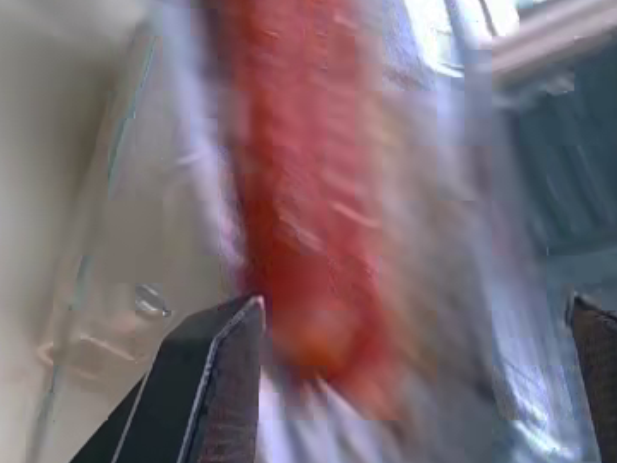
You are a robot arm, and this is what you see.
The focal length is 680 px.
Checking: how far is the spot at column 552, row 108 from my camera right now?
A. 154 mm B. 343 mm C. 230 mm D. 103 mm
B

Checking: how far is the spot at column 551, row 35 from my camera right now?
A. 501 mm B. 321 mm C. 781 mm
B

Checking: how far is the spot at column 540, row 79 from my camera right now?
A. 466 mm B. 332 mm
B

